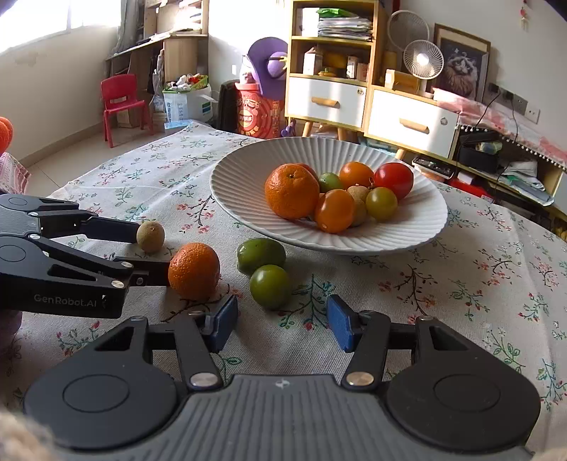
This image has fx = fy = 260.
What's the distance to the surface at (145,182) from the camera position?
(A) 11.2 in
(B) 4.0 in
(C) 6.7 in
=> A
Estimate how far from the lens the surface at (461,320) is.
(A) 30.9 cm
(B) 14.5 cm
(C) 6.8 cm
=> B
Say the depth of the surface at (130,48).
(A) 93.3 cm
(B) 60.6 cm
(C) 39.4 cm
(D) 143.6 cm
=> D
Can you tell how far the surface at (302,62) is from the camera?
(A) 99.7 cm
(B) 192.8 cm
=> A
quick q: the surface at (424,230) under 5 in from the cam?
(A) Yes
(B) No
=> B
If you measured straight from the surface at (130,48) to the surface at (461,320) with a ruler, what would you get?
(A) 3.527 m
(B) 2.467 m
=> B
